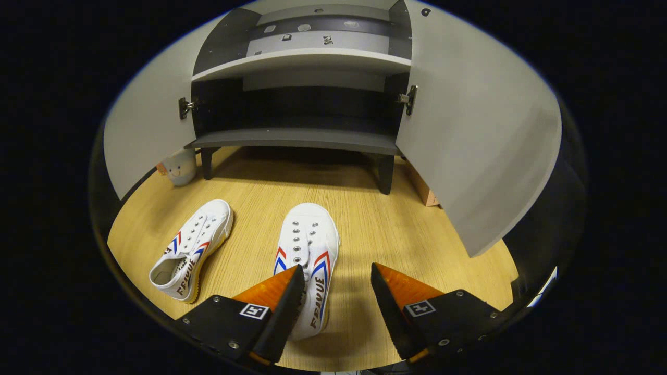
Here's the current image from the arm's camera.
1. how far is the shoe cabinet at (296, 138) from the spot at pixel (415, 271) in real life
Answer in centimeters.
32.8 centimeters
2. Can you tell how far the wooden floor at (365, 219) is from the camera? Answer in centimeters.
30.0 centimeters
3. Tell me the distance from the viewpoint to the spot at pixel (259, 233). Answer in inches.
9.7 inches
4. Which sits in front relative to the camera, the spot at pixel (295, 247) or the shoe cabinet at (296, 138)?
the spot at pixel (295, 247)
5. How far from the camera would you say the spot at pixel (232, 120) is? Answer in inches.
16.7 inches
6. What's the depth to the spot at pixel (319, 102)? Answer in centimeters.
49.1 centimeters
